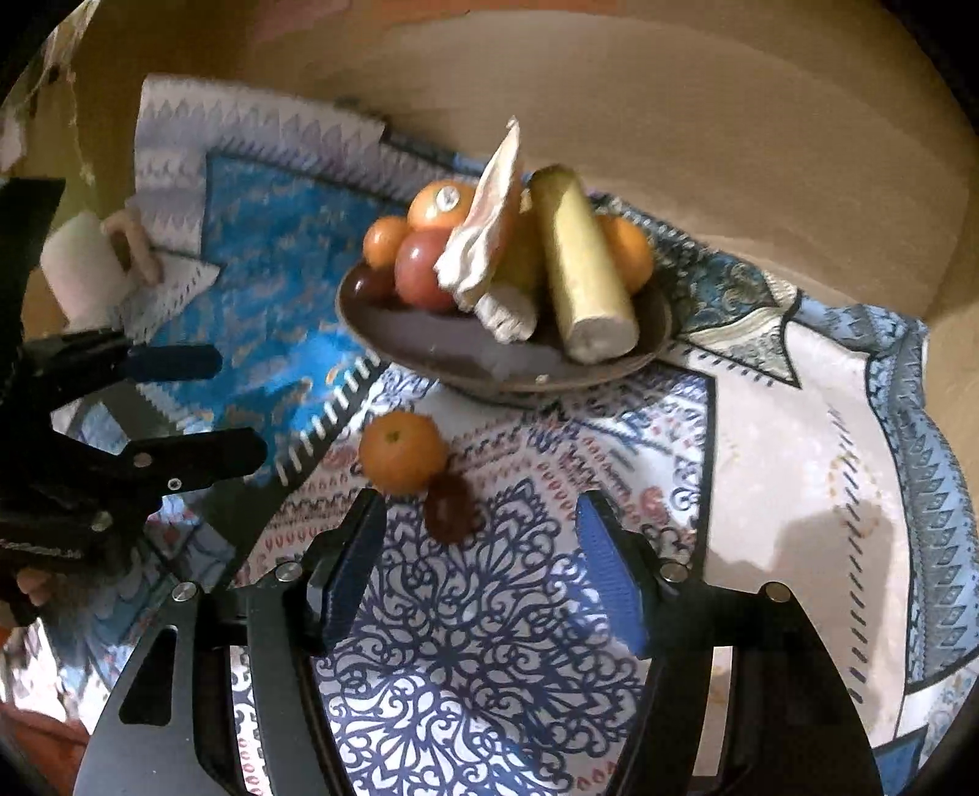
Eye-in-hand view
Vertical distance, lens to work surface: 132 mm
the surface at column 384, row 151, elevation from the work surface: 82 mm
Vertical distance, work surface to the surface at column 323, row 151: 95 mm
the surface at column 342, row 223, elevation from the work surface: 32 mm
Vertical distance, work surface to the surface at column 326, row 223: 35 mm
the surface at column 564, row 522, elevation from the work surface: 0 mm
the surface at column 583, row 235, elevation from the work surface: 63 mm
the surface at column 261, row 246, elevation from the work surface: 23 mm
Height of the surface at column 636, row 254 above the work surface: 43 mm
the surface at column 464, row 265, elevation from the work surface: 71 mm
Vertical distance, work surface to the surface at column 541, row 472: 0 mm
